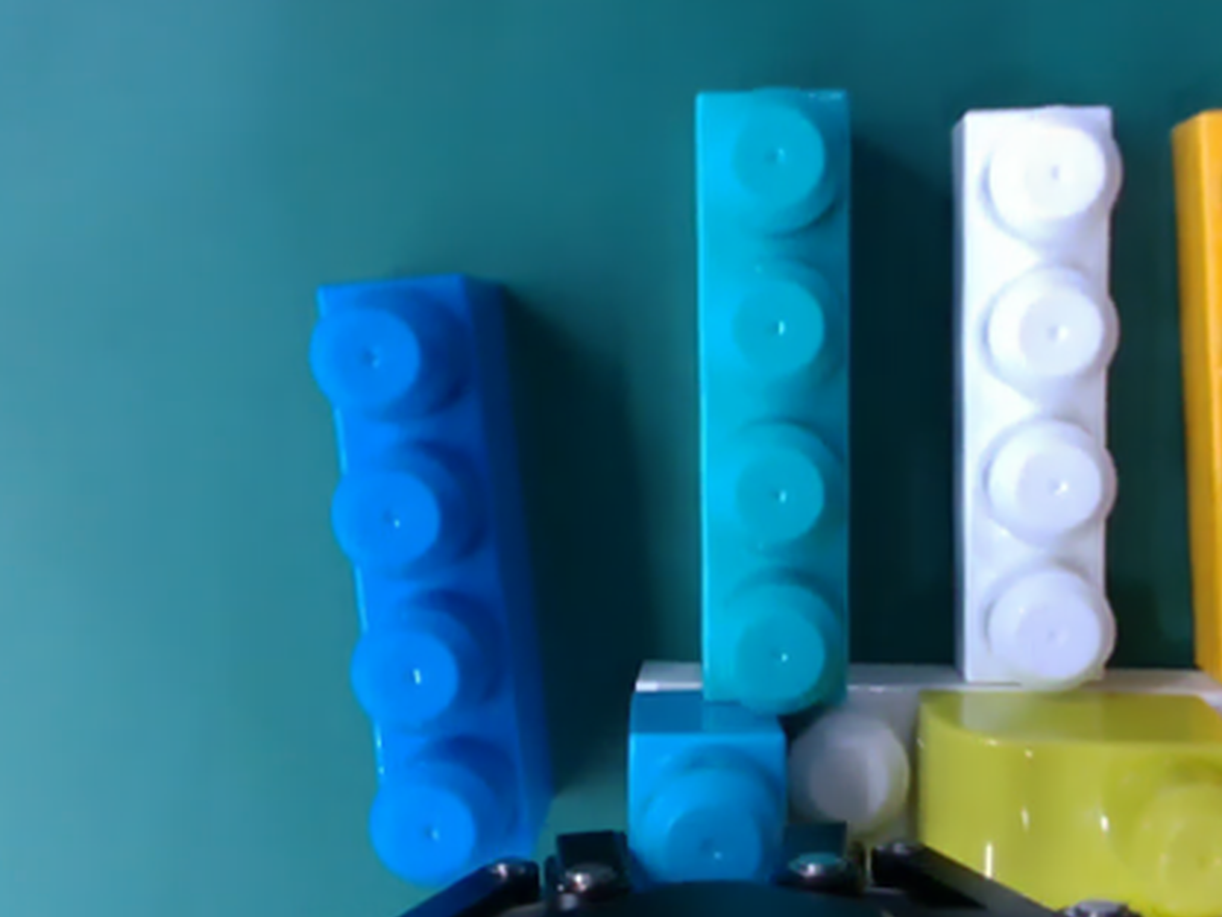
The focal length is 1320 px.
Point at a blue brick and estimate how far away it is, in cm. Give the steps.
Position in the image: (769, 133)
Opposite edges: (701, 401), (848, 401)
Size in pixels = 848 - 701 = 147 px
Physical size ≈ 3.0 cm
Depth = focal length · physical size / size in pixels = 1320 · 3.0 / 147 = 26.9 cm
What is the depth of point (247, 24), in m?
0.306
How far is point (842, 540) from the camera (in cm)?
26.7
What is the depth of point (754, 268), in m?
0.258
